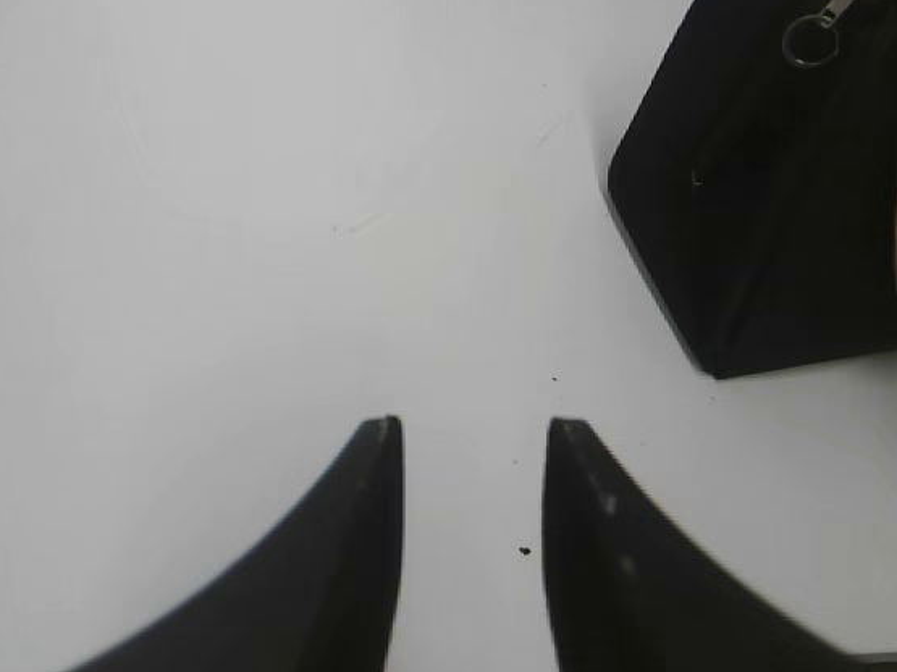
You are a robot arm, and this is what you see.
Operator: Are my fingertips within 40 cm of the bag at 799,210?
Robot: Yes.
